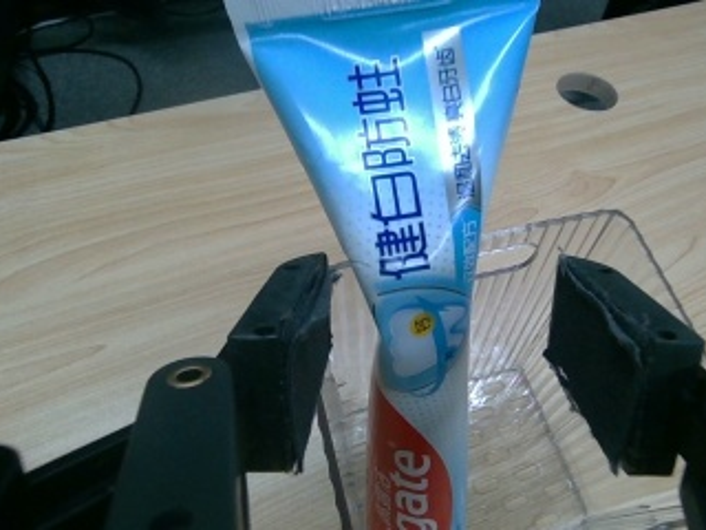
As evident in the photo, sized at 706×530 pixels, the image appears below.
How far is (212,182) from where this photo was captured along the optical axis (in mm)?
314

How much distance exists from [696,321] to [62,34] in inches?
71.91

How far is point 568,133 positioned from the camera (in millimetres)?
341

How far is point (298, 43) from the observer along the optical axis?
89 mm

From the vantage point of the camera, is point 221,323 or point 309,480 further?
point 221,323

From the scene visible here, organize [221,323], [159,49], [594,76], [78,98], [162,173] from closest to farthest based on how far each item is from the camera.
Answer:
[221,323] → [162,173] → [594,76] → [78,98] → [159,49]

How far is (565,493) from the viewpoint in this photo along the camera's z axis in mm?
208

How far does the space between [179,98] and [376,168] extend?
1.438m

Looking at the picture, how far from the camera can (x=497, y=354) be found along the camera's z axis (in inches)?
8.67

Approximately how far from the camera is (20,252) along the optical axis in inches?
11.22

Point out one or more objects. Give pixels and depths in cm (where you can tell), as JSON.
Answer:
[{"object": "toothpaste tube", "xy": [413, 221], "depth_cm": 9.3}, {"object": "clear plastic tray", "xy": [612, 237]}]

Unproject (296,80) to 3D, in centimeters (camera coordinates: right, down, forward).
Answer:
(-1.0, -3.4, 9.1)

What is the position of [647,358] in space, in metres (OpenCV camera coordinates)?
(0.043, 0.014, 0.067)

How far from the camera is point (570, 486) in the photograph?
8.23 inches

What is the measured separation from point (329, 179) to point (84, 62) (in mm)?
1664

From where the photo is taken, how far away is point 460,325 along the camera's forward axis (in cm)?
10.3

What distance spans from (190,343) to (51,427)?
2.69 inches

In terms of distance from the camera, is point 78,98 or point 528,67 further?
point 78,98
